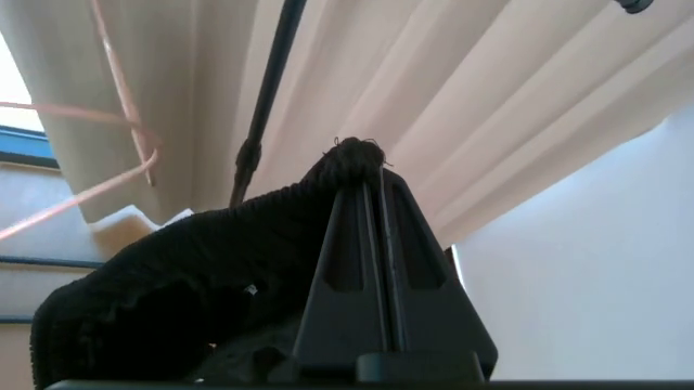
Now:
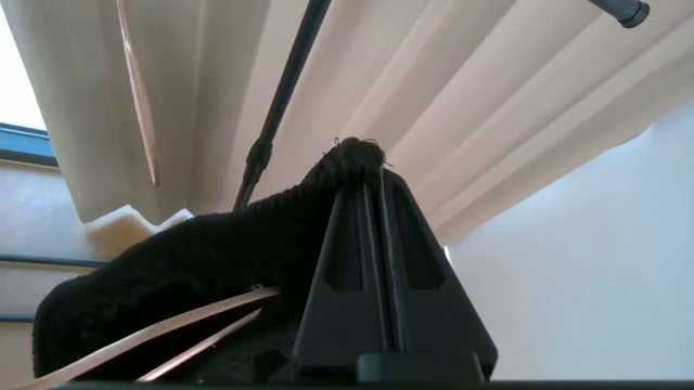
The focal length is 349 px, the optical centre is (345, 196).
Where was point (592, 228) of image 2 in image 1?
[603, 225]
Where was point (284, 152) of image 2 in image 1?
[284, 151]
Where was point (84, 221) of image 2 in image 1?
[88, 222]
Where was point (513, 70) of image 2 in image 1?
[516, 64]
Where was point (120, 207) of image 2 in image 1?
[124, 207]
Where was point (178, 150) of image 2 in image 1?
[177, 150]
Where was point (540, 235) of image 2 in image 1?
[549, 233]
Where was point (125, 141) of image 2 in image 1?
[124, 142]
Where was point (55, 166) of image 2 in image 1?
[56, 167]
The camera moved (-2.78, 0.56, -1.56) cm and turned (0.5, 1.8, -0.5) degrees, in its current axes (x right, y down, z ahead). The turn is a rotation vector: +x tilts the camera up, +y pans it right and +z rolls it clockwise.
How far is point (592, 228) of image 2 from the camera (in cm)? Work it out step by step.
In image 1: (603, 225)
Lens distortion: small
Without the rotation = (603, 225) rotated by (-0.5, -1.8, 0.5) degrees = (586, 230)
Parallax in x = 586 - 592 = -6 px, too small to triangulate
Estimated depth ≈ 102.8 cm
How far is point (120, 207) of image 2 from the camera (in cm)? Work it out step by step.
In image 1: (124, 207)
Lens distortion: small
Without the rotation = (124, 207) rotated by (-0.5, -1.8, 0.5) degrees = (108, 208)
Parallax in x = 108 - 120 = -12 px
Pixels from centre = 108 - 345 = -237 px
Depth = (focal length × move right - pixels from centre × move ahead) / parallax = (349 × (-2.78) - (-237) × (-1.56)) / (-12) = (-970.22 - 369.72) / (-12) = -1339.94 / (-12) = 111.7 cm
